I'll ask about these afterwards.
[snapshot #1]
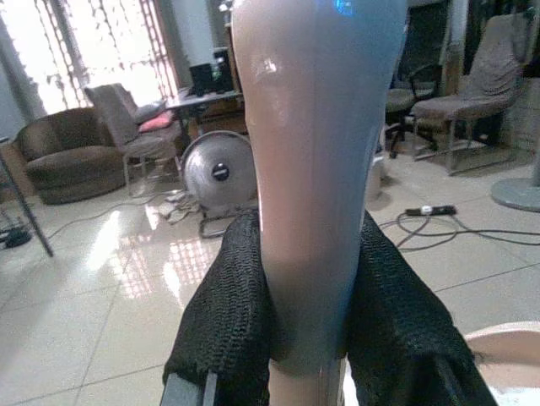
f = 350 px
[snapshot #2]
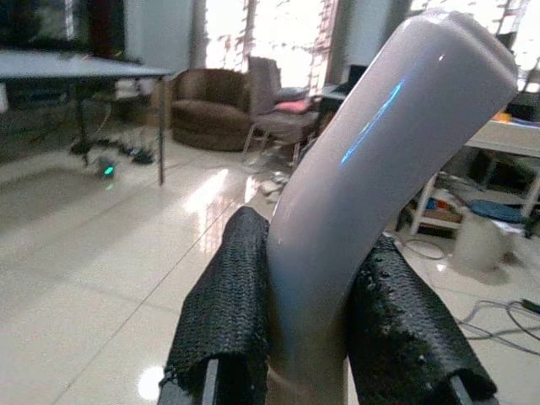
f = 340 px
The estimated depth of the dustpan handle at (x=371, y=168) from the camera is sixty-seven millimetres.
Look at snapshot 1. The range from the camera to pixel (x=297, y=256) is sixty-two millimetres.
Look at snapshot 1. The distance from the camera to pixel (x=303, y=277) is sixty-three millimetres.
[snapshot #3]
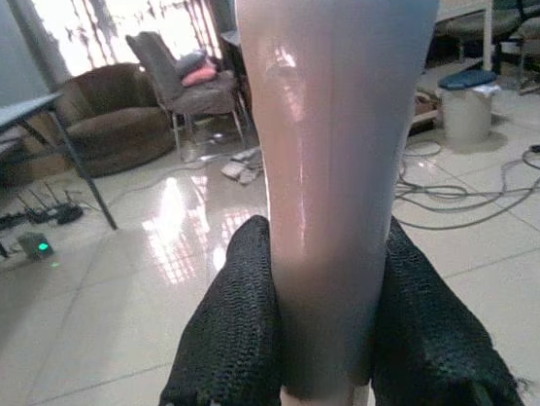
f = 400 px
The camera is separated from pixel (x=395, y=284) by sixty-nine millimetres.
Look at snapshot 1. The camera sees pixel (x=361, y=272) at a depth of seventy-two millimetres.
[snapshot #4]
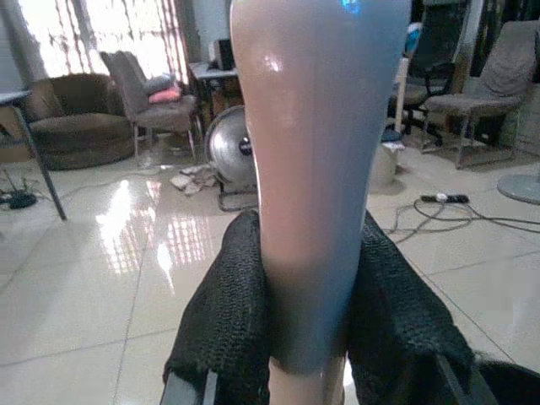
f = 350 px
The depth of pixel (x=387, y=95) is seventy-nine millimetres.
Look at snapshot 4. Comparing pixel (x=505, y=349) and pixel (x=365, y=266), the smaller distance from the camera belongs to pixel (x=365, y=266).
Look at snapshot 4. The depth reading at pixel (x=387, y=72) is seventy-six millimetres.
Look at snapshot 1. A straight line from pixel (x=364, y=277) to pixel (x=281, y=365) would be twenty-seven millimetres long.
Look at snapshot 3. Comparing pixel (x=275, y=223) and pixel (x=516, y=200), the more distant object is pixel (x=516, y=200).
